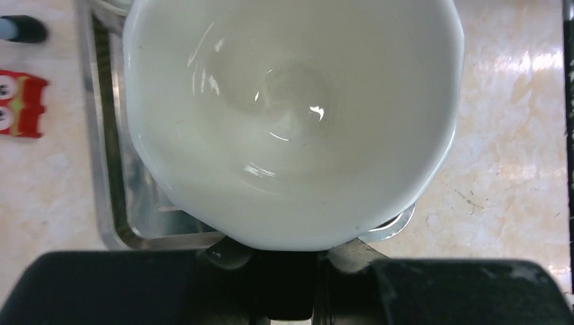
i need the depth for the surface at (501, 200)
A) 6.0 inches
B) 10.4 inches
B
How far does the surface at (168, 49) lie from the point of view of this shot?
A) 1.5 inches
B) 3.3 inches
C) 6.9 inches
D) 0.7 inches
B
Please tell me the depth of the surface at (93, 33) as seen from the camera.
A) 8.9 inches
B) 17.6 inches
C) 35.0 inches
D) 4.5 inches
A
Measure the straight-line distance from the surface at (93, 33) to the surface at (369, 129).
A) 18.4 inches
B) 9.4 inches
C) 2.5 inches
D) 4.8 inches
B
Judging by depth only, is the surface at (195, 223) nearer to the viewer than the surface at (197, 212)?
A) Yes
B) No
B
The surface at (369, 129): more than 2 inches from the lens or not?
A) No
B) Yes
B
